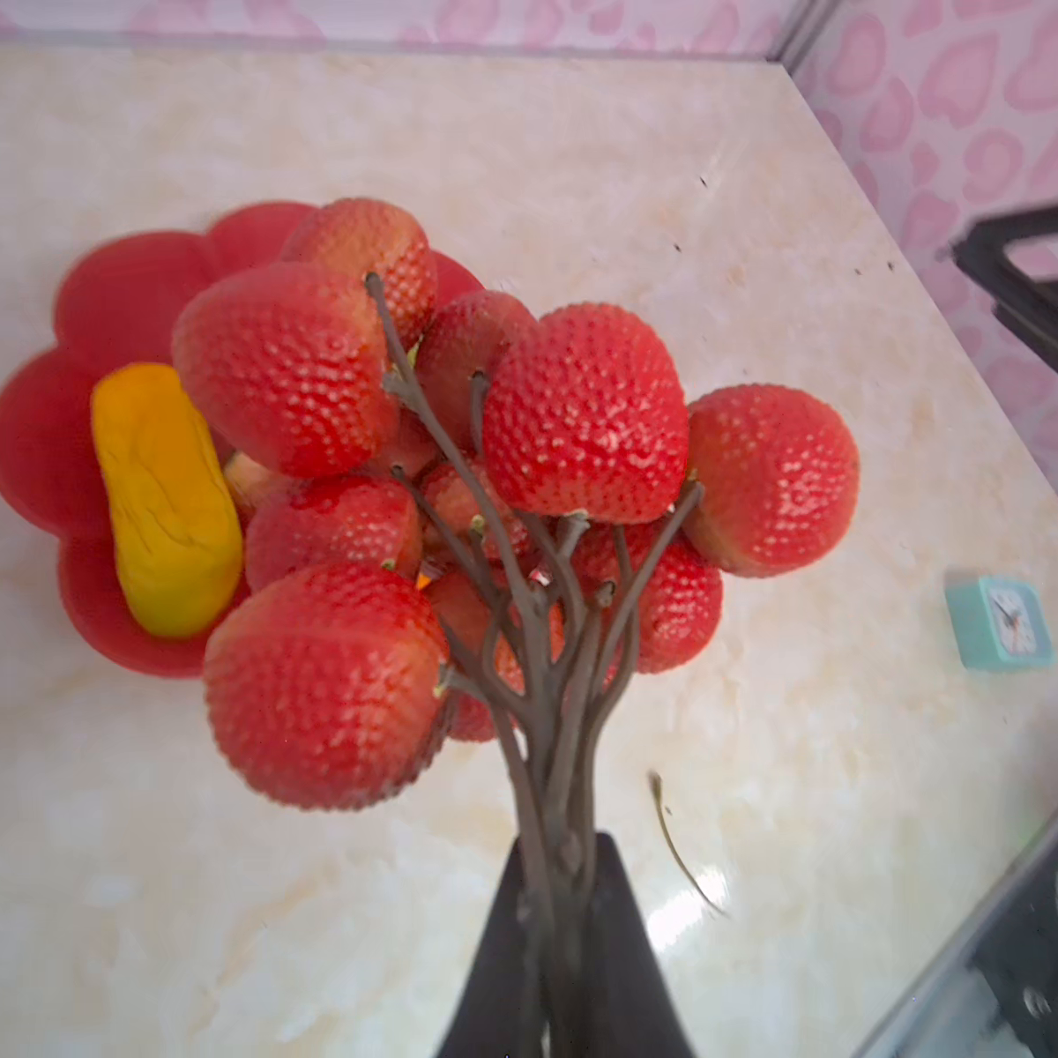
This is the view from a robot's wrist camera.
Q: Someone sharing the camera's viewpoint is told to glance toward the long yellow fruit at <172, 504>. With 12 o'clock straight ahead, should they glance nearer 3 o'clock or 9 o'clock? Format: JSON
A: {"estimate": "9 o'clock"}
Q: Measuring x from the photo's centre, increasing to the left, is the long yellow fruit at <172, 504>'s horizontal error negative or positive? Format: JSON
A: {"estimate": "positive"}
